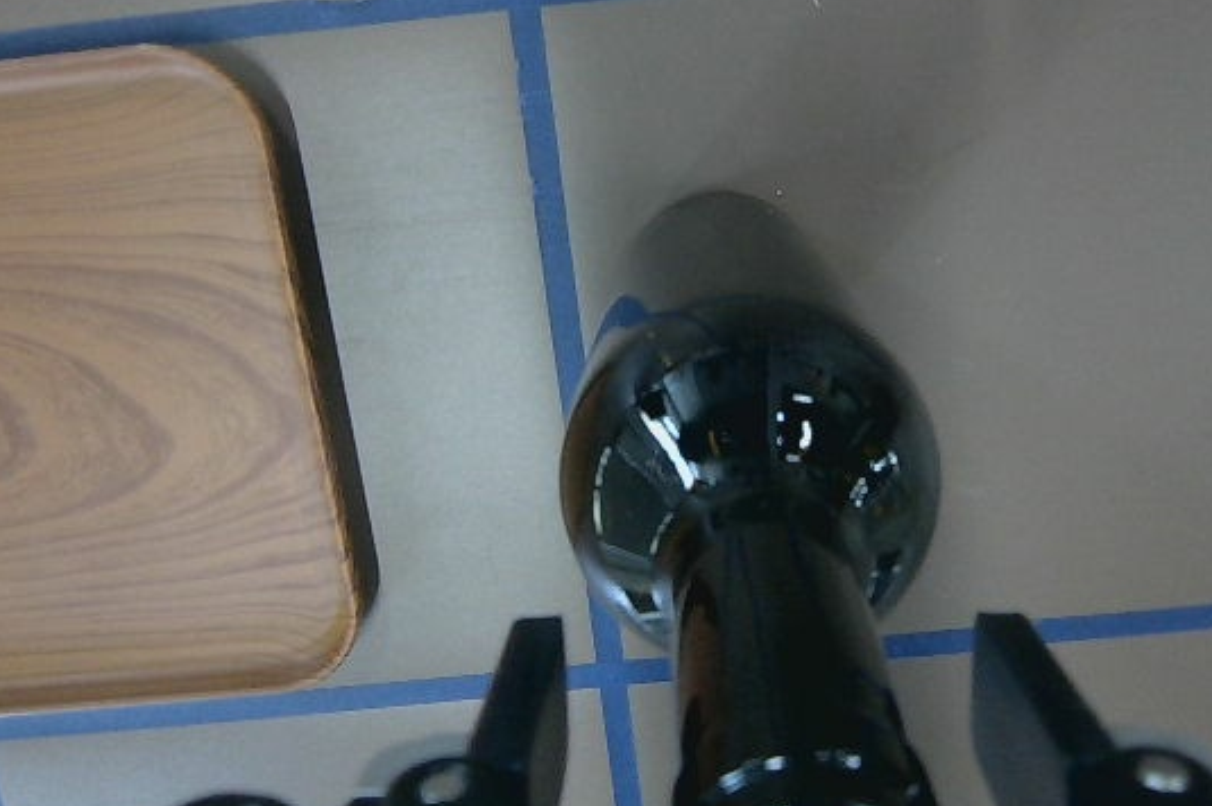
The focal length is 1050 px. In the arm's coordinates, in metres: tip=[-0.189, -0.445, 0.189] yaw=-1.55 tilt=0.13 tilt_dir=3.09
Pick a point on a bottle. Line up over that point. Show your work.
Bottle: pixel (753, 483)
Where the gripper would land: (728, 329)
Error right in the picture: about -0.002 m
Error up in the picture: about 0.023 m (measured parallel to the ground, though from here the point appears below the landing spot)
Picture right, in the arm's axes = (cos(yaw), sin(yaw)) = (cos(-1.55), sin(-1.55)) = (0.021, -1.000)
Picture up, in the arm's axes = (-sin(yaw), cos(yaw)) = (1.000, 0.021)
Move = error right * picture right + error up * picture up = -0.002 * (0.021, -1.000) + 0.023 * (1.000, 0.021) = (0.023, 0.002) m
New position = tip + move = (-0.189, -0.445) + (0.023, 0.002) = (-0.166, -0.443) m
Length of the move = sqrt(0.023^2 + 0.002^2) = 0.023 m
Lined up already (within 0.02 m)? 0.023 >= 0.02, so no
